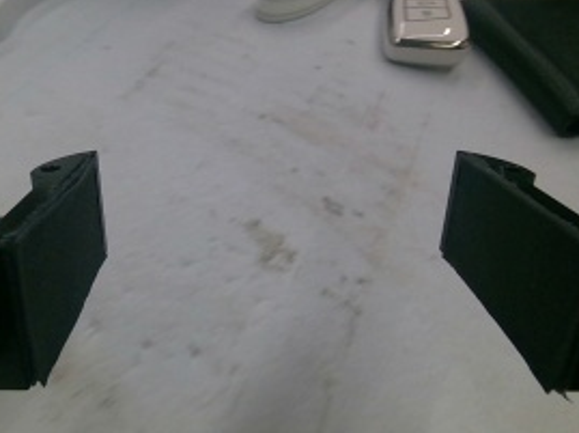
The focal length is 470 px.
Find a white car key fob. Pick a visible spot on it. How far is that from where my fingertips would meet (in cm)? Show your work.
Where the fingertips would meet: at (272, 205), depth: about 11.4 cm
White car key fob: at (427, 35), depth: about 23.4 cm
Forward = object depth - fingertip depth = 23.4 - 11.4 = 12.0 cm
Right of the fingertips: about 8.8 cm
Down from the fingertips: about -7.7 cm
Total distance = sqrt(forward^2 + right^2 + down^2) = sqrt(12.0^2 + 8.8^2 + (-7.7)^2) = 16.8 cm
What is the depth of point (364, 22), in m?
0.266
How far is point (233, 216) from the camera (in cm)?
16.9
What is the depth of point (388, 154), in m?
0.199
